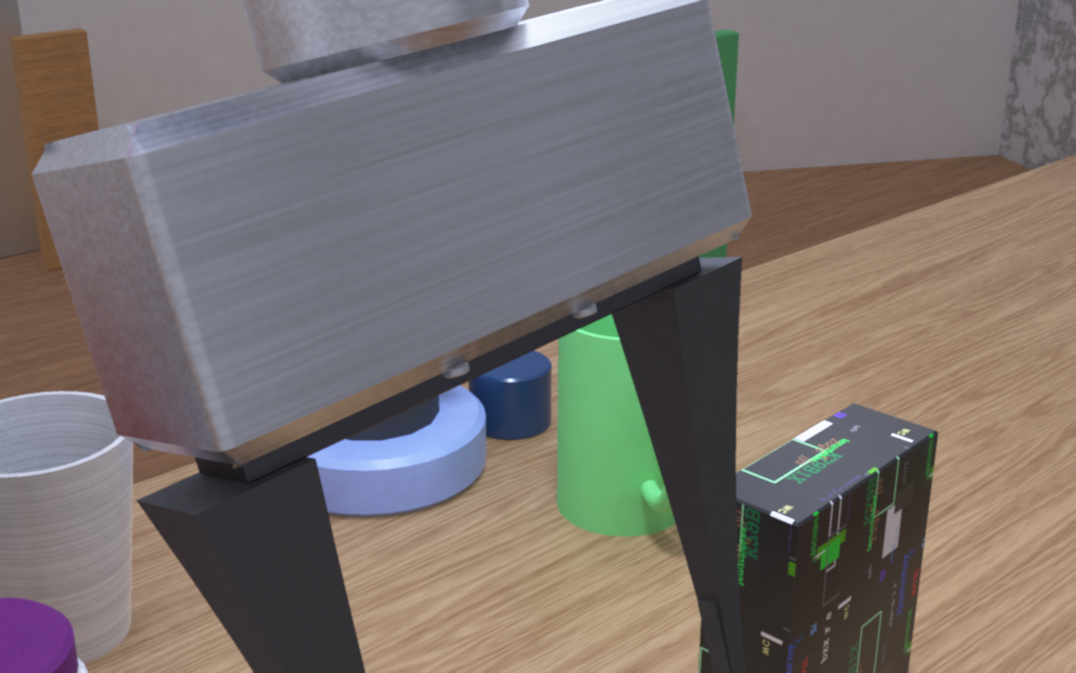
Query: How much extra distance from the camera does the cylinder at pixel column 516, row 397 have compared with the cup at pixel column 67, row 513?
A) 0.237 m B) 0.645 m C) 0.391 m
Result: A)
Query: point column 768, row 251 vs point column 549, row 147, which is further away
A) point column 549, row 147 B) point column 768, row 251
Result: B)
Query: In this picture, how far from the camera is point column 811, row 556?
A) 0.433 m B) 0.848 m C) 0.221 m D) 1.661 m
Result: A)
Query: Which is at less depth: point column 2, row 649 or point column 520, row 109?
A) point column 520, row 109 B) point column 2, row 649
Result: A)
